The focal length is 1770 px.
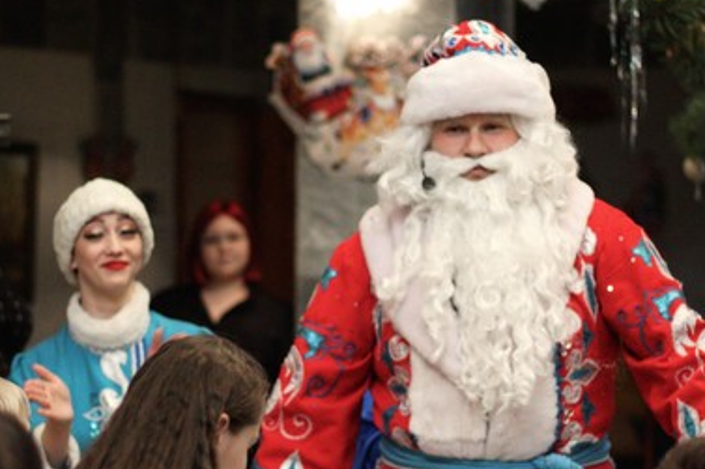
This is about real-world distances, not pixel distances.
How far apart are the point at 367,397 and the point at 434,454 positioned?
238 mm

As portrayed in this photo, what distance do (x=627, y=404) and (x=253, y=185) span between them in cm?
202

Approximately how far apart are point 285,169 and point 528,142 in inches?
198

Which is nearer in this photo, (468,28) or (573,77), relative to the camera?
(468,28)

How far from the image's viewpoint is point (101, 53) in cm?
742

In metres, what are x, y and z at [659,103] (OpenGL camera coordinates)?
(1.56, 0.66, -9.02)

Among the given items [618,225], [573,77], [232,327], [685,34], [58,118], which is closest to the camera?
[618,225]

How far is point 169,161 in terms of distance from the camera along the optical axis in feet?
25.5

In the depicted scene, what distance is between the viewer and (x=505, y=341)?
325 centimetres

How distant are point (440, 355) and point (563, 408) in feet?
0.82

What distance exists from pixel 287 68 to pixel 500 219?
1490 millimetres

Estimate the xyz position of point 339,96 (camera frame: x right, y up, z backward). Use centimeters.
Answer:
(-3, 36, -463)

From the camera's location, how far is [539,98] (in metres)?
3.38

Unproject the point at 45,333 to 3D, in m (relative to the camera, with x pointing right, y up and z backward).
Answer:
(-1.24, -0.40, -7.13)

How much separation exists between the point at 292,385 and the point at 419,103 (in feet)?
1.97

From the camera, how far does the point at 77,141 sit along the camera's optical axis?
7.31m

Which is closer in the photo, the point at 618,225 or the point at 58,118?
the point at 618,225

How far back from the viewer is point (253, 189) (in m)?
8.27

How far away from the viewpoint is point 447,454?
3.30 metres

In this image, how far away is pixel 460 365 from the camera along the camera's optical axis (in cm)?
325

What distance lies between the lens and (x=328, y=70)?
466cm

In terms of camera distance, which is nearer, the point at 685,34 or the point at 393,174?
the point at 393,174

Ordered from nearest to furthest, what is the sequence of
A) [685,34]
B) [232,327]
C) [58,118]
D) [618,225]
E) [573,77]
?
1. [618,225]
2. [685,34]
3. [232,327]
4. [58,118]
5. [573,77]
